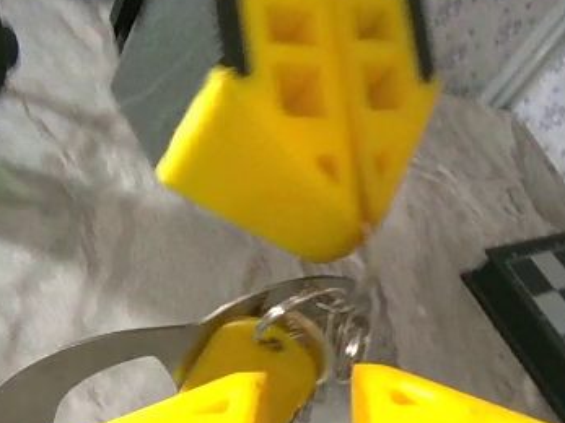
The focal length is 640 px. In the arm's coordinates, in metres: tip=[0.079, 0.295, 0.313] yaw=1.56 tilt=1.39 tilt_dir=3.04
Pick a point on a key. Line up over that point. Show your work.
Key: pixel (256, 355)
Going straight down, the gripper lands: below the image
Offset right in the image ≈ -0.001 m
Offset up in the image ≈ 0.022 m
Image right, in the arm's axes = (cos(yaw), sin(yaw)) = (cos(1.56), sin(1.56)) = (0.011, 1.000)
Image up, in the arm's axes = (-sin(yaw), cos(yaw)) = (-1.000, 0.011)
Move = offset right × image right + offset up × image up = -0.001 × (0.011, 1.000) + 0.022 × (-1.000, 0.011) = (-0.022, -0.001) m
Goal = tip + move = (0.079, 0.295) + (-0.022, -0.001) = (0.057, 0.294) m
Length of the move = √((-0.022)² + (-0.001)²) = 0.022 m
Lined up already (within 0.02 m)? 0.022 ≥ 0.02, so no
